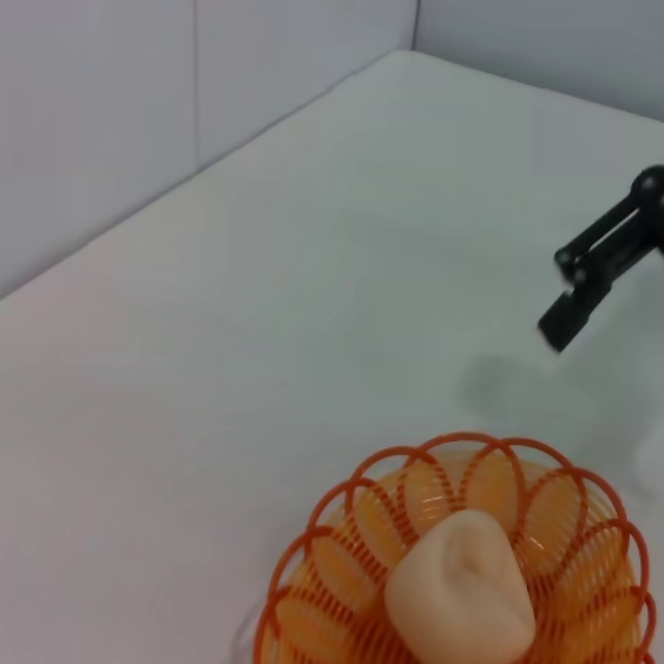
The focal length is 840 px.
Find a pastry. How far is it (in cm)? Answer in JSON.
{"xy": [459, 592], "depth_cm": 29.2}
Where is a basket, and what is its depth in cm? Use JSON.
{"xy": [316, 555], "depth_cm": 32.1}
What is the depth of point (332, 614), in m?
0.318
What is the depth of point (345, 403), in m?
0.445
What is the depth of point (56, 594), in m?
0.334
